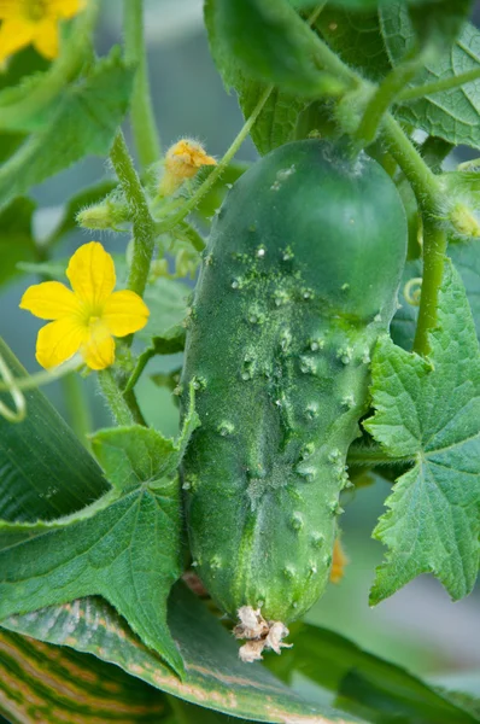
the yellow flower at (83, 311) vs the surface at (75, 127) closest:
The surface at (75, 127)
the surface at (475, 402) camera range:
37.9 centimetres
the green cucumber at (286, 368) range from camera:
34.8 centimetres
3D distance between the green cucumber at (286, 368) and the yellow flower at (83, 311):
5.9 centimetres
